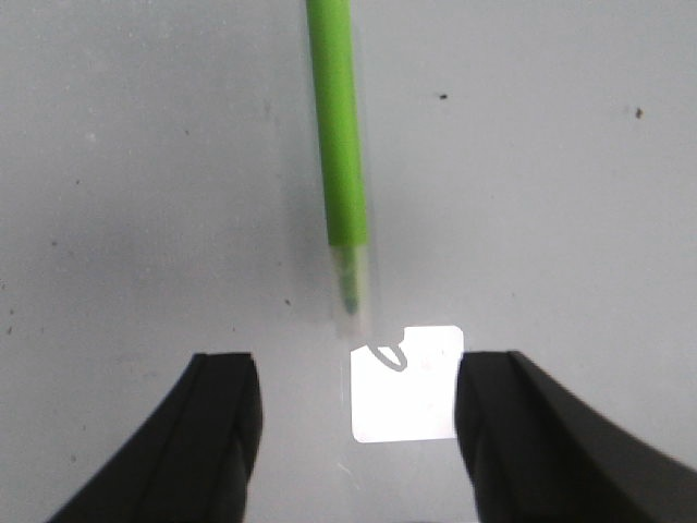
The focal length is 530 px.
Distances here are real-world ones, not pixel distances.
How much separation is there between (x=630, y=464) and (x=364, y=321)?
0.148 m

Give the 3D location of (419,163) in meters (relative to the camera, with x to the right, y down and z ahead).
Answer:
(0.030, -0.034, 0.217)

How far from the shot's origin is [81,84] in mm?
207

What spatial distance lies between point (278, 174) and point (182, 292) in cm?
6.0

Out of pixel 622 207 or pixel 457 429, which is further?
pixel 622 207

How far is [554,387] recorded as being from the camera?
0.306 ft

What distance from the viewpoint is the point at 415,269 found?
219 mm

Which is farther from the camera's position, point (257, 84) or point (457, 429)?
point (257, 84)

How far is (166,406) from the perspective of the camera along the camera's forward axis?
3.65 inches

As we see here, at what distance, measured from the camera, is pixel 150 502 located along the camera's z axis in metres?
0.072

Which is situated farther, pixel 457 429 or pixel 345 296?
pixel 345 296

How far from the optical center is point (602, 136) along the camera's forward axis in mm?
222

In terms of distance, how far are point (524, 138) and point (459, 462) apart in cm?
13.6

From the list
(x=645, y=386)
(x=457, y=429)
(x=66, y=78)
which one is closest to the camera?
(x=457, y=429)

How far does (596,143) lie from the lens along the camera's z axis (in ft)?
0.729

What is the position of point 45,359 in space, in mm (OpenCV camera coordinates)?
(-116, 43, 210)

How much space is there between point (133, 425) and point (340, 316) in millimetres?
92

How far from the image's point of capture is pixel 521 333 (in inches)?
8.77

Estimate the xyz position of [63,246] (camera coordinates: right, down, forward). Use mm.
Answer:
(-109, -1, 209)

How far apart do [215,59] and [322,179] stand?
6.2cm

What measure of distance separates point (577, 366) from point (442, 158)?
10.3cm

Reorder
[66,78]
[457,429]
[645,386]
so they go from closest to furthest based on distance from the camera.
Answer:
1. [457,429]
2. [66,78]
3. [645,386]

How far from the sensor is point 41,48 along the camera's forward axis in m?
0.206
